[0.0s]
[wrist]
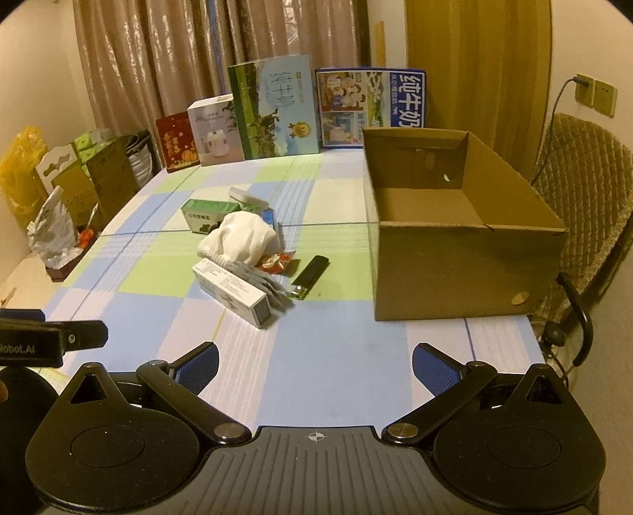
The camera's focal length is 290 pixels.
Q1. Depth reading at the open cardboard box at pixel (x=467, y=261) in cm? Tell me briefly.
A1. Looks like 26 centimetres.

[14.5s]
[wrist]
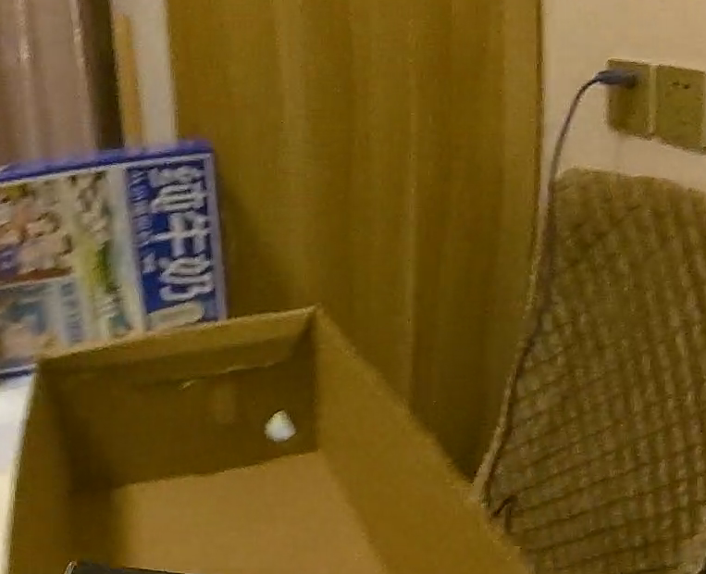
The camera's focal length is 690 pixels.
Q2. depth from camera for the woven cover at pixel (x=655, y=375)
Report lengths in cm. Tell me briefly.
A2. It's roughly 70 centimetres from the lens.

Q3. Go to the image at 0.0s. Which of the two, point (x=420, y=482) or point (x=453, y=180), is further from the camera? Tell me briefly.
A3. Point (x=453, y=180), by depth.

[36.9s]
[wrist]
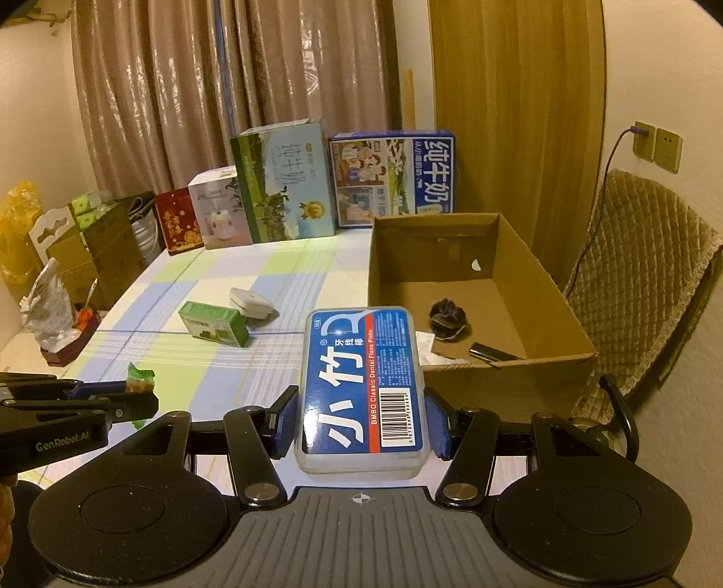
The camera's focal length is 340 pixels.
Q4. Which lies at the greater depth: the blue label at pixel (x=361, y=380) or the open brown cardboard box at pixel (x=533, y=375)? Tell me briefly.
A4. Looks like the open brown cardboard box.

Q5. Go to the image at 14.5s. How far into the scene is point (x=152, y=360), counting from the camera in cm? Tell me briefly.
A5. Close to 49 centimetres.

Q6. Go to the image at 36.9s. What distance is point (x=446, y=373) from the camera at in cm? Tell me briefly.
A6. Looks like 26 centimetres.

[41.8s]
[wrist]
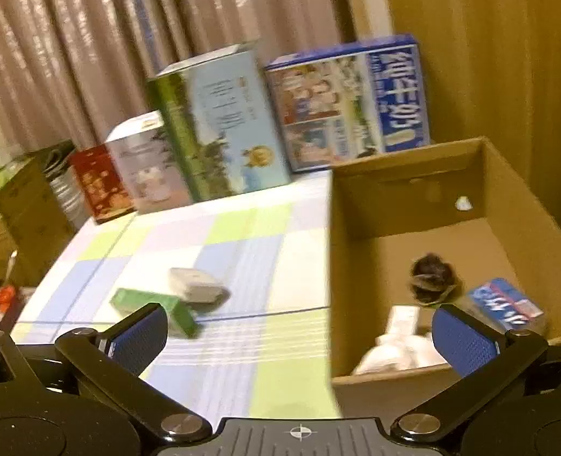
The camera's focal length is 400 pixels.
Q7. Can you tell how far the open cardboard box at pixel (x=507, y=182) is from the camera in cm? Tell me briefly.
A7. Maybe 41 centimetres.

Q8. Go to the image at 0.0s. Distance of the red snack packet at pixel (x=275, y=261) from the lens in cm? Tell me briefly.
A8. The camera is 40 centimetres from the red snack packet at pixel (x=275, y=261).

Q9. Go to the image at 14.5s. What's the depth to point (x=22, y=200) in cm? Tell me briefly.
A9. It's about 65 centimetres away.

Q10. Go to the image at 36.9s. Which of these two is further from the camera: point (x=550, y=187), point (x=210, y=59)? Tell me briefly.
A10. Point (x=210, y=59) is further.

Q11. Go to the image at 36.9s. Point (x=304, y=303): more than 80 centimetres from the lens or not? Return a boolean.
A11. false

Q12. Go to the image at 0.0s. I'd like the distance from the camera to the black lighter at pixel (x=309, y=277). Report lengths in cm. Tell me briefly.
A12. Its depth is about 39 centimetres.

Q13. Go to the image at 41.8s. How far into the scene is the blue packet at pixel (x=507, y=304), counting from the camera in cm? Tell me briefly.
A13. The blue packet at pixel (x=507, y=304) sits about 35 centimetres away.

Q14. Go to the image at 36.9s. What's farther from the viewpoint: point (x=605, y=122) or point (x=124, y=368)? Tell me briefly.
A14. Point (x=605, y=122) is the more distant one.

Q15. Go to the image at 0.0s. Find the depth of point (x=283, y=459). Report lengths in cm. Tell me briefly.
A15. Close to 5 centimetres.

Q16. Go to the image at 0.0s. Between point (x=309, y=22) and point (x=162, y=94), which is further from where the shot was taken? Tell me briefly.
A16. Point (x=162, y=94) lies farther out.

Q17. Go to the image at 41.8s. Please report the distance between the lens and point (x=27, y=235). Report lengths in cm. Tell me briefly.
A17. 127 centimetres, roughly.

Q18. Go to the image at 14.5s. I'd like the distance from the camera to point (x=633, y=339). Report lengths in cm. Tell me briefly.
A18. The depth is 74 centimetres.

